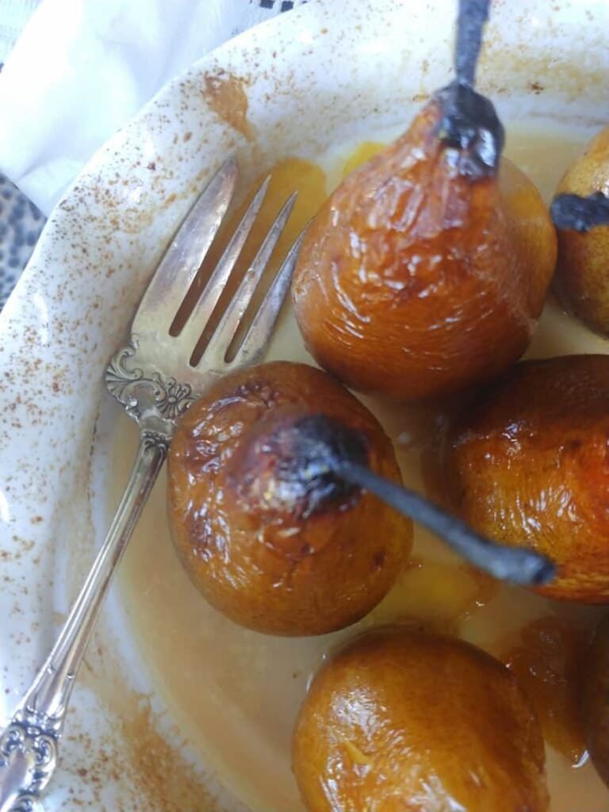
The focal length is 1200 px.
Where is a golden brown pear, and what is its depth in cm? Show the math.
Pixel: (424, 270)
Opposite edges: (341, 379), (507, 160)
Span in the image = √((507 − 341)² + (379 − 160)²) = 275 px
True span ≈ 5.7 cm
Depth = focal length × true span ÷ span in the image = 1200 × 5.7 ÷ 275 = 24.9 cm
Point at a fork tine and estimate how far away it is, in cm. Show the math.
Pixel: (185, 254)
Opposite edges: (144, 331), (235, 161)
Span in the image = √((235 − 144)² + (331 − 161)²) = 193 px
True span ≈ 4.8 cm
Depth = focal length × true span ÷ span in the image = 1200 × 4.8 ÷ 193 = 29.8 cm
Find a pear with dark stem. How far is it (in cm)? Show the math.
Pixel: (302, 505)
Opposite edges: (172, 443), (545, 580)
Span in the image = √((545 − 172)² + (580 − 443)²) = 397 px
True span ≈ 8.4 cm
Depth = focal length × true span ÷ span in the image = 1200 × 8.4 ÷ 397 = 25.4 cm
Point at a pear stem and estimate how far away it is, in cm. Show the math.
Pixel: (350, 468)
Opposite edges: (280, 431), (545, 582)
Span in the image = √((545 − 280)² + (582 − 431)²) = 305 px
True span ≈ 5.7 cm
Depth = focal length × true span ÷ span in the image = 1200 × 5.7 ÷ 305 = 22.4 cm
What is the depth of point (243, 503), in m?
0.246
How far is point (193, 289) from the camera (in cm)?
29.9
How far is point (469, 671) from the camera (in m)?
0.269
